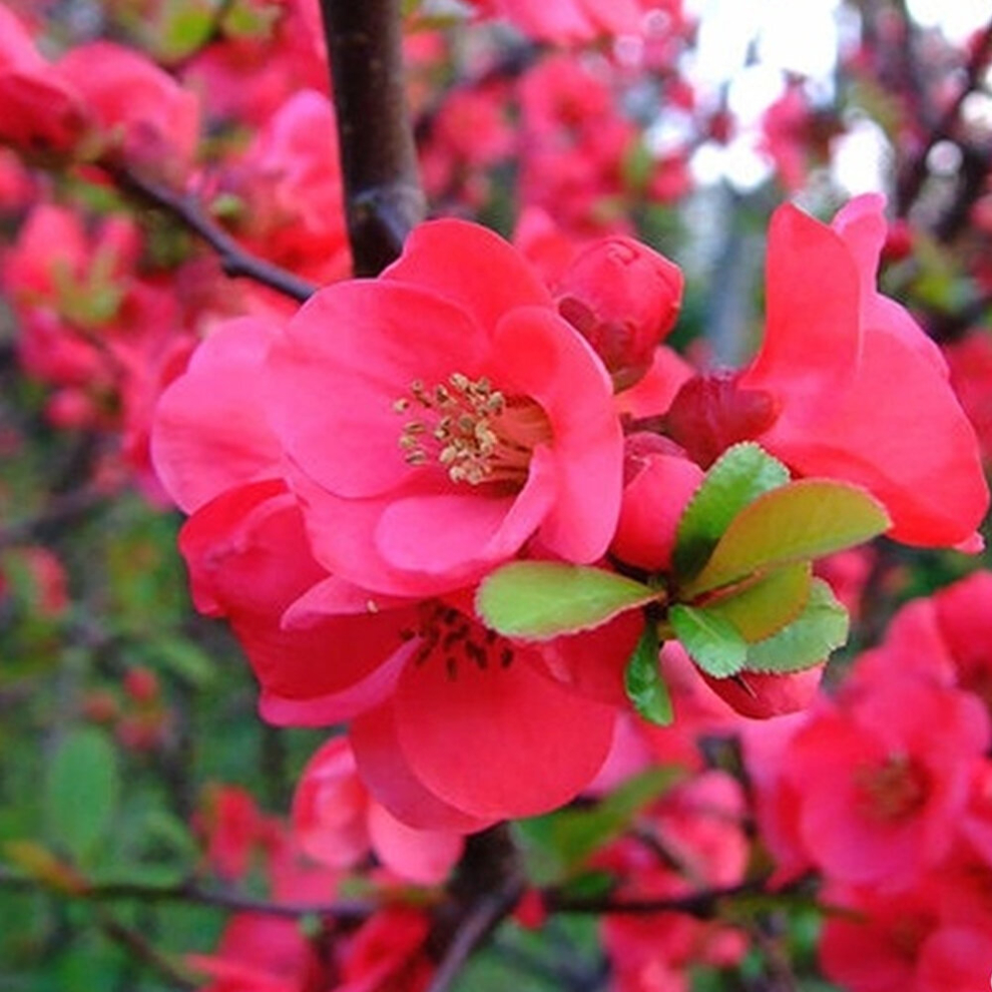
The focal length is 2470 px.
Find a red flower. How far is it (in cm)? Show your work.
Location: (445, 419)
Opposite edges: (358, 281), (568, 560)
Apparent size = √((568 − 358)² + (560 − 281)²) = 349 px
True size ≈ 3.5 cm
Distance = focal length × true size / apparent size = 2470 × 3.5 / 349 = 24.8 cm
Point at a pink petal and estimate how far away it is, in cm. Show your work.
Location: (573, 428)
Opposite edges: (537, 308), (601, 554)
Apparent size = √((601 − 537)² + (554 − 308)²) = 254 px
True size ≈ 2.5 cm
Distance = focal length × true size / apparent size = 2470 × 2.5 / 254 = 24.3 cm
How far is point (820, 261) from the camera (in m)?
0.245
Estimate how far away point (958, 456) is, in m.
0.245
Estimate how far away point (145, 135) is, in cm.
35.5
